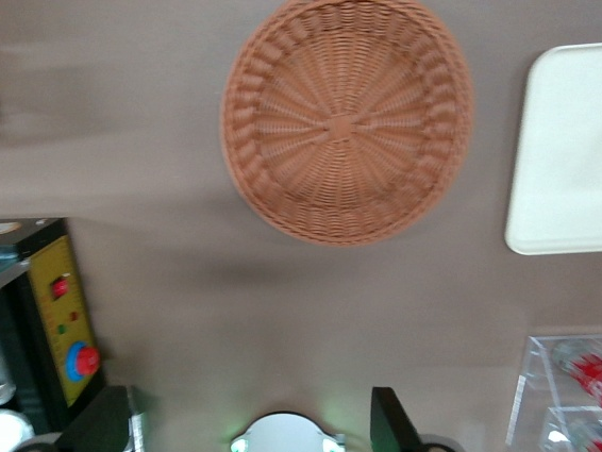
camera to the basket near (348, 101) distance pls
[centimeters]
Close to 50.9 centimetres.
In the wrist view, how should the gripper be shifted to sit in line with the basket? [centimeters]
Approximately 9.4 centimetres right and 18.9 centimetres up.
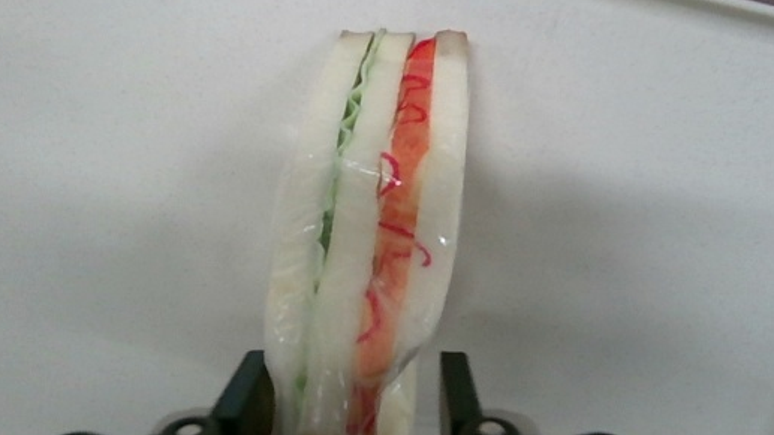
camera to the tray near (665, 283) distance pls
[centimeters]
Close to 22.5 centimetres.
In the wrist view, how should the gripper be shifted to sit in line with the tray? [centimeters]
Approximately 11.5 centimetres right and 0.7 centimetres up.
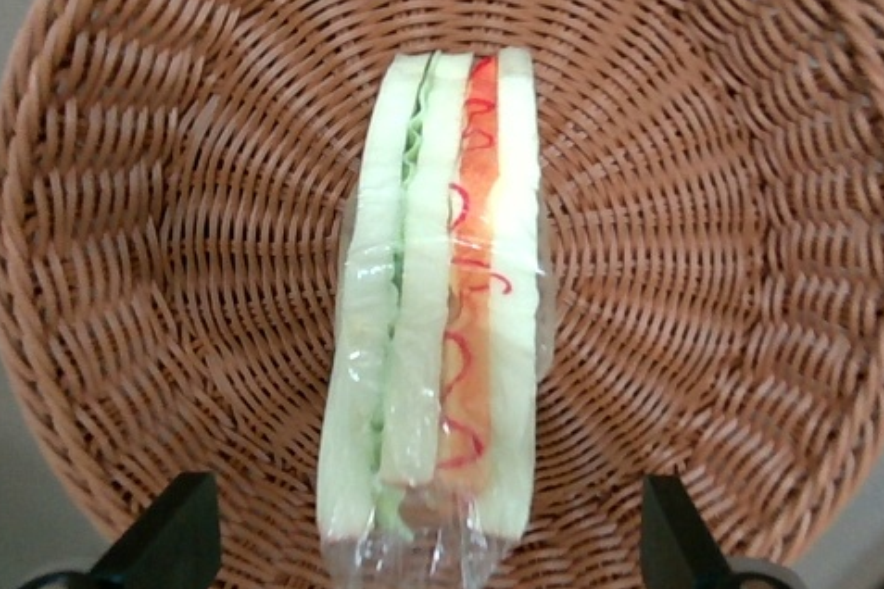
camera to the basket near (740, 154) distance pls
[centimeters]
Close to 26.0 centimetres.
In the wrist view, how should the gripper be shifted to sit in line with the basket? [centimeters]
Approximately 10.4 centimetres right and 7.3 centimetres up.
